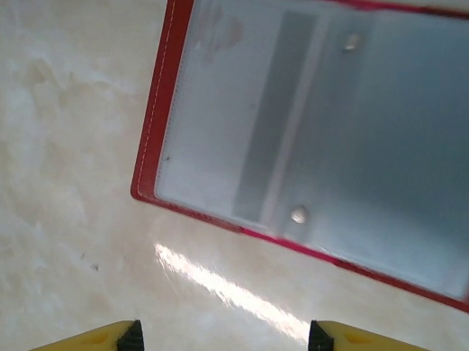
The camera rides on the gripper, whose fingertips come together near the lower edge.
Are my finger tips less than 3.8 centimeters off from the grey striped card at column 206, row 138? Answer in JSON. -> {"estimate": false}
